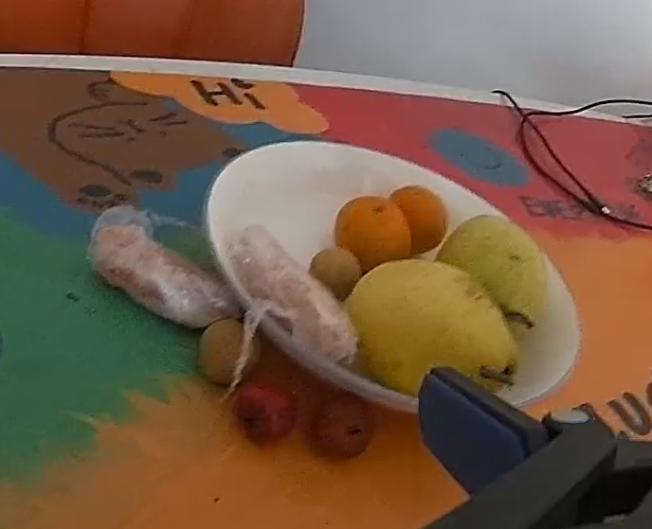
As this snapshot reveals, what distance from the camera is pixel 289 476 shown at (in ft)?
0.887

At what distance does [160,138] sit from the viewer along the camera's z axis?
439 millimetres

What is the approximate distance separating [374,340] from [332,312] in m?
0.028

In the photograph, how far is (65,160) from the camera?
1.263 ft

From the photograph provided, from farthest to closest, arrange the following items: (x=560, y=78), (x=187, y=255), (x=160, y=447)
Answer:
(x=560, y=78)
(x=187, y=255)
(x=160, y=447)

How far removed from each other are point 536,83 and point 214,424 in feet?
3.592

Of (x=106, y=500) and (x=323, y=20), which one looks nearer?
(x=106, y=500)

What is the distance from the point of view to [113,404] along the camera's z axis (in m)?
0.266

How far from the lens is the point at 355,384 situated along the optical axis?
26.9 cm

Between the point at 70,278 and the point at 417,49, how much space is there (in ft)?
4.226

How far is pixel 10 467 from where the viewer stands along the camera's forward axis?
226 millimetres

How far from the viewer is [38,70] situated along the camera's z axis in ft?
1.508

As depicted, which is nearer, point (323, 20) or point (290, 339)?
point (290, 339)

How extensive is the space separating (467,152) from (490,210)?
17.6cm

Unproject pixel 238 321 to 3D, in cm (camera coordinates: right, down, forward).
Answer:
(-3.9, 2.5, 31.2)

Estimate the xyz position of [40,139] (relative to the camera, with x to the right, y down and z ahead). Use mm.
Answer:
(-170, -75, 392)

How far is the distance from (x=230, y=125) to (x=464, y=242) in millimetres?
212

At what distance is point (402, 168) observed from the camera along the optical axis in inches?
16.80

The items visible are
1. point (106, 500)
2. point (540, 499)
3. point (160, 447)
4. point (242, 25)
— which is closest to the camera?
point (540, 499)

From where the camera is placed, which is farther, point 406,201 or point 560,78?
point 560,78

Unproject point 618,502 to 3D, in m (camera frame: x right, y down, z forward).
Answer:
(0.041, 0.032, 0.087)

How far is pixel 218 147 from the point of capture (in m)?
0.454
